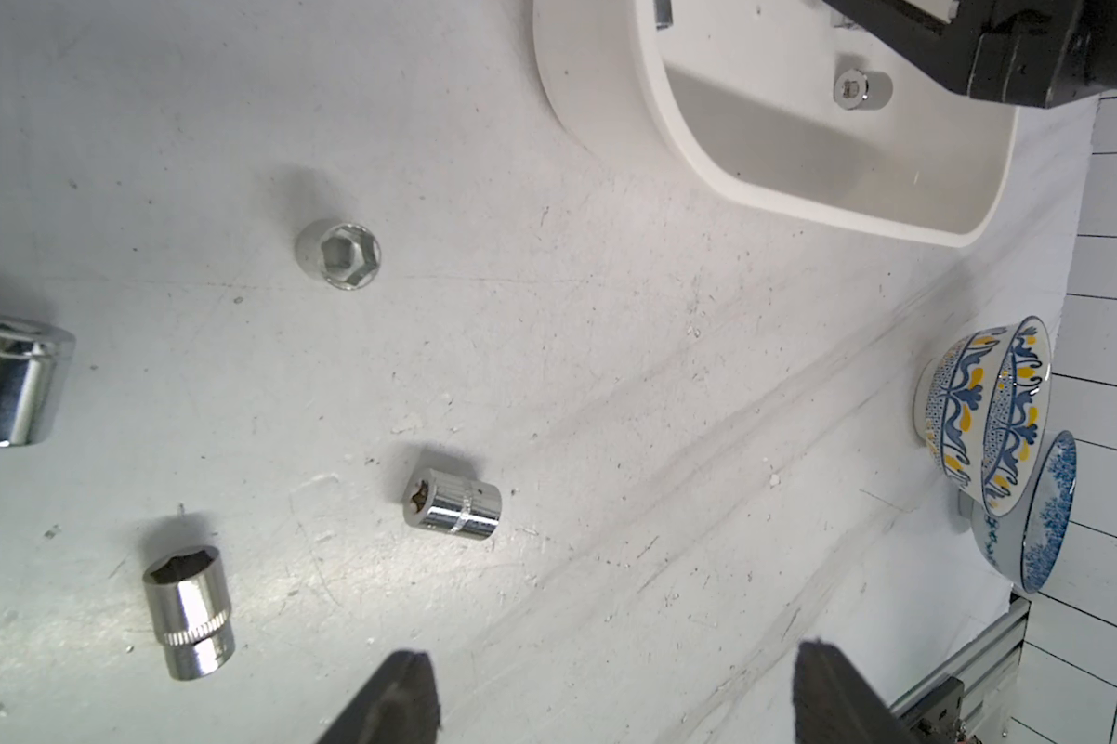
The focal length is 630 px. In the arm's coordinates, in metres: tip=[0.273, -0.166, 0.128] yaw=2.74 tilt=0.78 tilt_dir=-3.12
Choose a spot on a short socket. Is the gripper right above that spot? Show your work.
Short socket: at (186, 580)
Going straight down, the gripper lands at: (327, 450)
Offset right in the image ≈ -0.037 m
Offset up in the image ≈ -0.017 m
Image right, in the arm's axes = (cos(yaw), sin(yaw)) = (cos(2.74), sin(2.74)) = (-0.920, 0.391)
Image up, in the arm's axes = (-sin(yaw), cos(yaw)) = (-0.391, -0.920)
Move = offset right * image right + offset up * image up = -0.037 * (-0.920, 0.391) + (-0.017) * (-0.391, -0.920) = (0.041, 0.001) m
New position = tip + move = (0.273, -0.166) + (0.041, 0.001) = (0.314, -0.165) m
Distance to move = sqrt(0.041^2 + 0.001^2) = 0.041 m
Lined up (within 0.02 m)? 0.041 >= 0.02, so no
